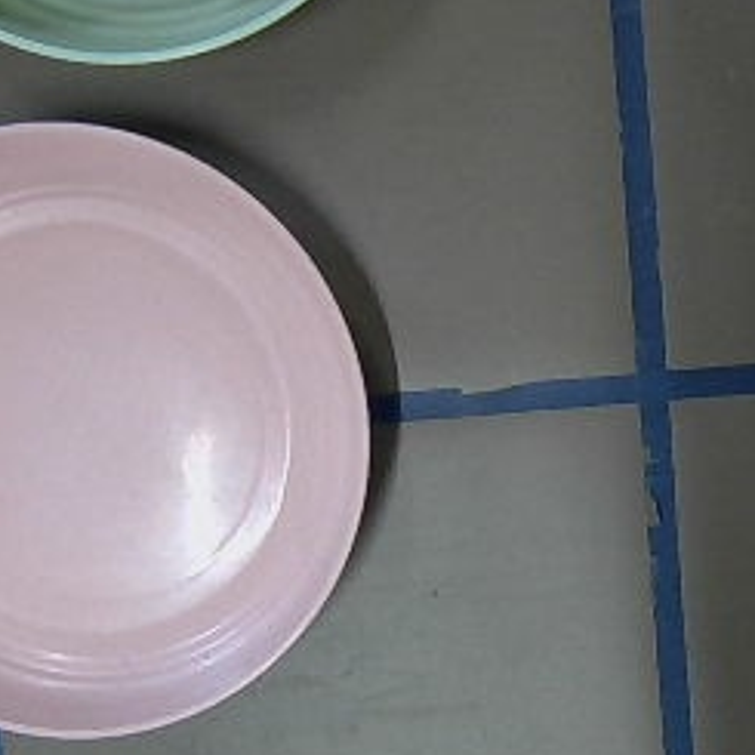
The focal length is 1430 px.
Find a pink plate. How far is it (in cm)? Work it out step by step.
Position in the image: (66, 386)
Opposite edges: (63, 124), (63, 734)
Size in the image = 734 − 124 = 610 px
Actual size ≈ 20.1 cm
Distance = focal length × actual size / size in the image = 1430 × 20.1 / 610 = 47.1 cm
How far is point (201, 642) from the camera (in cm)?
48.6
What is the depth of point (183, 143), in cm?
47.4
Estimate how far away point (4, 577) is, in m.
0.490
